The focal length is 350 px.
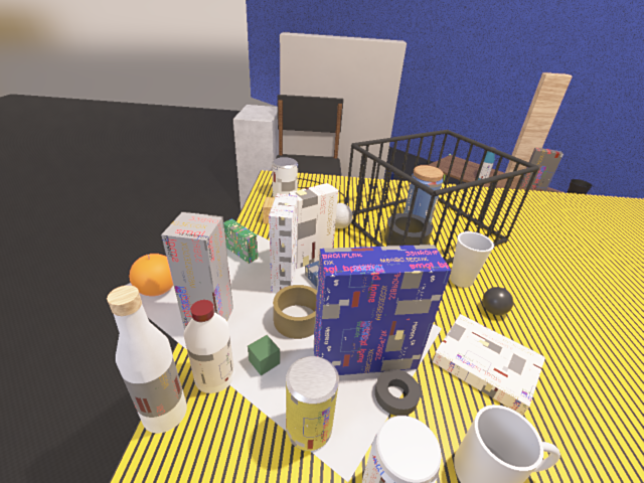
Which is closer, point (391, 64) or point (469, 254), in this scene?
point (469, 254)

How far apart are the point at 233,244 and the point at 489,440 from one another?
60.4 cm

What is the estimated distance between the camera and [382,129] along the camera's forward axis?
93.83 inches

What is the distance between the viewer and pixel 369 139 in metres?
2.427

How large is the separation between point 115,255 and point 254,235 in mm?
1792

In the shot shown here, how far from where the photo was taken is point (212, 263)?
1.809 feet

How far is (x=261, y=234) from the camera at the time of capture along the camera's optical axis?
2.960 ft

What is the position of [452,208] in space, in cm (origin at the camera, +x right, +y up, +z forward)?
(39.1, 9.8, 106.3)

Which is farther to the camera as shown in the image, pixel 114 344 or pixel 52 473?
pixel 114 344

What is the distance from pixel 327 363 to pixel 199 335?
177mm

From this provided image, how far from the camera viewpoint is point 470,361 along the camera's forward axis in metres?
0.584

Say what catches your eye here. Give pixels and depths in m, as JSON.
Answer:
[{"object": "ball", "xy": [497, 301], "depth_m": 0.682}, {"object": "box", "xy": [490, 363], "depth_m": 0.583}, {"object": "bottle", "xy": [209, 348], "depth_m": 0.485}]

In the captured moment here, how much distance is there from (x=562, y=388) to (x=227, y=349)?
1.785 feet

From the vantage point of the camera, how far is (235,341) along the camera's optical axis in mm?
624

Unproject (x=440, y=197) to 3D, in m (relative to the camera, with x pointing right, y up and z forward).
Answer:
(0.368, 0.136, 1.104)

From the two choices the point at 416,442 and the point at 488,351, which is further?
the point at 488,351

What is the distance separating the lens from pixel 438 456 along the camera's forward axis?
1.222ft

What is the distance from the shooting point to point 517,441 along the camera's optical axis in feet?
1.487
